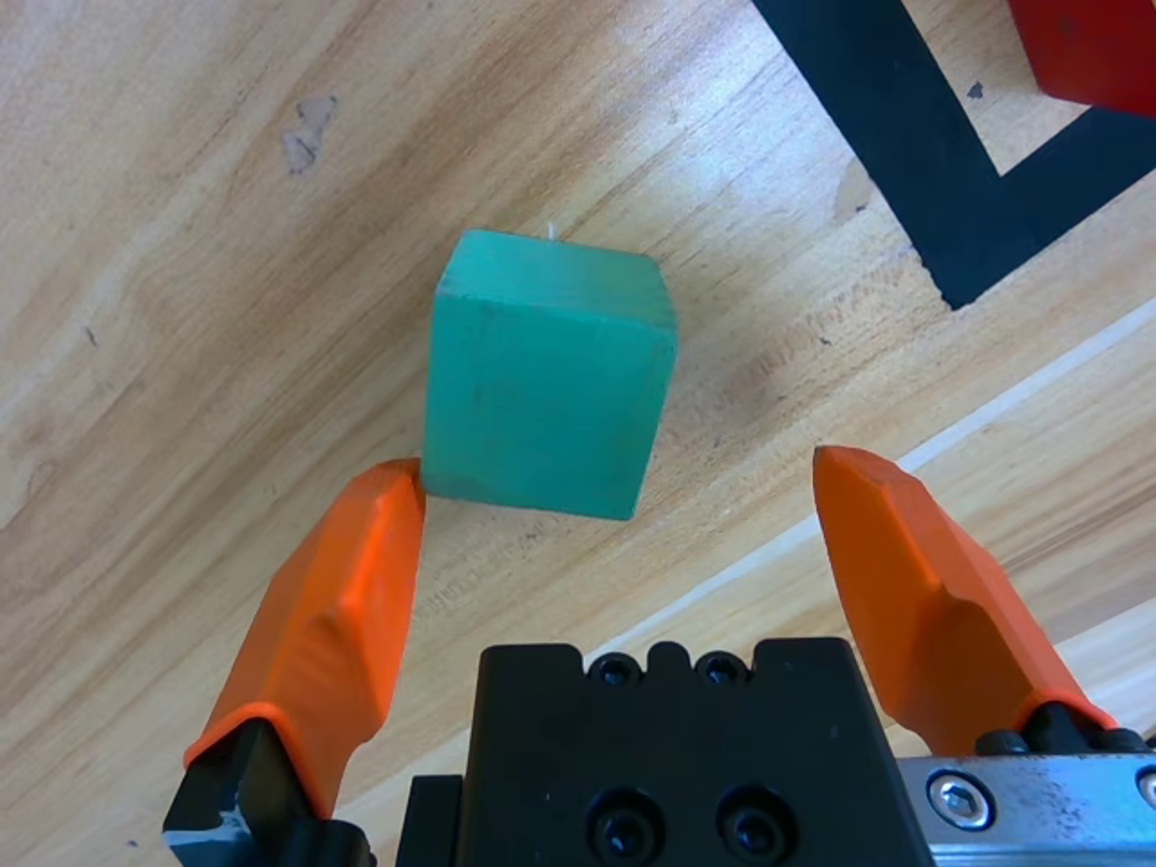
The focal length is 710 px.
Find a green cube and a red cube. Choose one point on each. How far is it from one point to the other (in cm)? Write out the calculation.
Green cube: at (546, 374), depth ≈ 11.9 cm
Red cube: at (1093, 44), depth ≈ 11.4 cm
Offset across the image ≈ 10.3 cm
Depth offset = 11.9 - 11.4 = 0.5 cm
Straight-line distance = √(offset across the image² + depth offset²) = √(10.3² + 0.5²) = 10.3 cm
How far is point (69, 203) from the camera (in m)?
0.144
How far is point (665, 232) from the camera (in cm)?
14.8
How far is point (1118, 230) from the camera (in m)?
0.148
